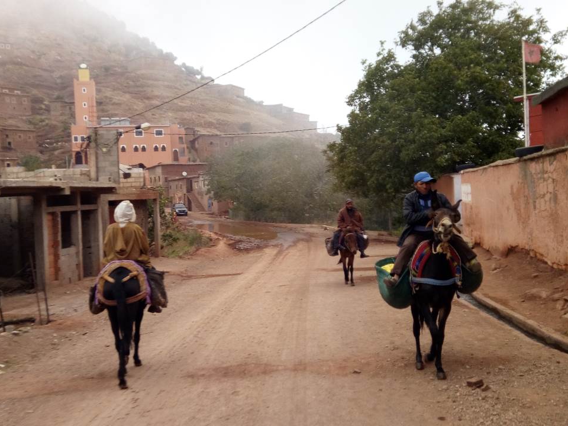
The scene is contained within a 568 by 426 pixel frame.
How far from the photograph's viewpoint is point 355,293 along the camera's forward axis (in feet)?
40.6

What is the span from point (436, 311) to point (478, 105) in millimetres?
21644

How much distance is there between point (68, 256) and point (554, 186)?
1429cm

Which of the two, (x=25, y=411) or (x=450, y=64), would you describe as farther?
(x=450, y=64)

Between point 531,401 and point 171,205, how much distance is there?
58663mm

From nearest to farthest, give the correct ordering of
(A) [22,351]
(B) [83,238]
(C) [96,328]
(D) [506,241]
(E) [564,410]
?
(E) [564,410] → (A) [22,351] → (C) [96,328] → (D) [506,241] → (B) [83,238]

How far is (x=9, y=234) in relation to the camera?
19.7m

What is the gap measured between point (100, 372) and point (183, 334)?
2.08 m

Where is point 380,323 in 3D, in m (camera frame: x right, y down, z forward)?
(1.54, 1.76, 8.81)

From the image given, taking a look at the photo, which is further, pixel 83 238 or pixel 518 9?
pixel 518 9

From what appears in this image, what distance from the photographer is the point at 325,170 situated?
5551cm

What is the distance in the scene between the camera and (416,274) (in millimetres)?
6021

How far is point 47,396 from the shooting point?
19.9 feet

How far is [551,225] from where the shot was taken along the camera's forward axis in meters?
10.4

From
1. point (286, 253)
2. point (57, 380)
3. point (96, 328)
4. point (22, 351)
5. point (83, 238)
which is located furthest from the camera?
point (286, 253)

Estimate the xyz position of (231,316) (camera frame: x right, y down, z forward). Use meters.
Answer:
(-0.98, 1.91, 10.30)

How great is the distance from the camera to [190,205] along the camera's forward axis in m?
72.8

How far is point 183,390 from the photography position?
19.3ft

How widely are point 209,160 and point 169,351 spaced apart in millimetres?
63930

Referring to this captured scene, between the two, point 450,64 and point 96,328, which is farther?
point 450,64

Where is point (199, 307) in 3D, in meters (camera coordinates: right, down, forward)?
(-1.79, 2.00, 11.80)

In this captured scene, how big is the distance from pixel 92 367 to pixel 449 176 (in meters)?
19.2

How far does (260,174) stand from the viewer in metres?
56.3
